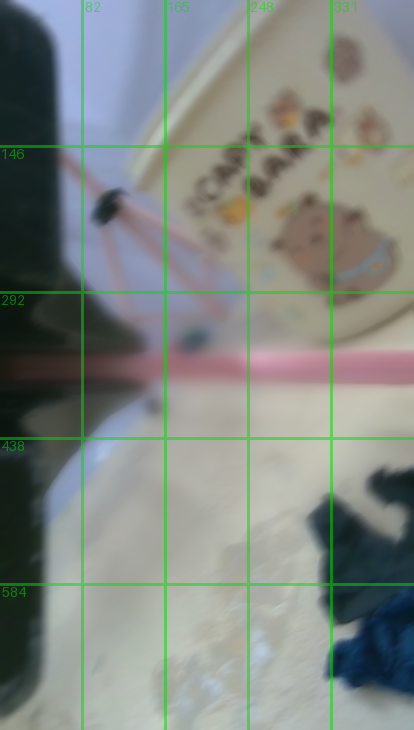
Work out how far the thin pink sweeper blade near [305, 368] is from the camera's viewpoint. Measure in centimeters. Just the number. 12.8
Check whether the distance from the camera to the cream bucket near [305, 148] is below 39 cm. yes
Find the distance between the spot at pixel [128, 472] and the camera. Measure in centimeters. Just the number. 61.6
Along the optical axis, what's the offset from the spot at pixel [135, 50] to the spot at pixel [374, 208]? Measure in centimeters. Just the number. -31.9
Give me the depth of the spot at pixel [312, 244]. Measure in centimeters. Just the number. 34.6
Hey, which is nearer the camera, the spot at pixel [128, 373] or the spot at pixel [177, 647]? spot at pixel [128, 373]
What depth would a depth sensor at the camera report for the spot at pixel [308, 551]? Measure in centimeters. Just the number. 25.9
